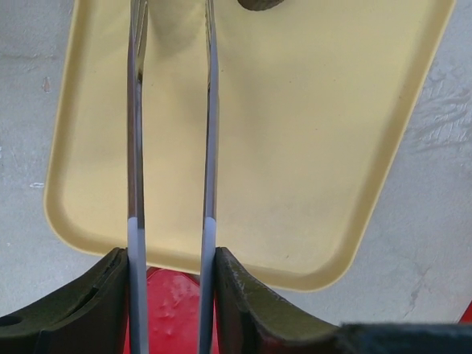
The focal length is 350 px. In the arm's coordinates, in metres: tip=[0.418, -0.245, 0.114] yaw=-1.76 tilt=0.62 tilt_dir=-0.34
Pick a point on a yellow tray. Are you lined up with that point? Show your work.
Yellow tray: at (326, 59)
Spot straight below the gripper: (164, 203)
Gap right in the image ≈ 0.106 m
Gap up in the image ≈ 0.096 m
Image right, in the arm's axes = (cos(yaw), sin(yaw)) = (cos(-1.76), sin(-1.76)) = (-0.188, -0.982)
Image up, in the arm's axes = (-sin(yaw), cos(yaw)) = (0.982, -0.188)
Move = gap right × image right + gap up × image up = 0.106 × (-0.188, -0.982) + 0.096 × (0.982, -0.188) = (0.074, -0.122) m
Target = tip + move = (0.418, -0.245) + (0.074, -0.122) = (0.492, -0.367) m
Length of the move = √(0.074² + (-0.122)²) = 0.143 m
Lined up (within 0.02 m)? 0.143 ≥ 0.02, so no
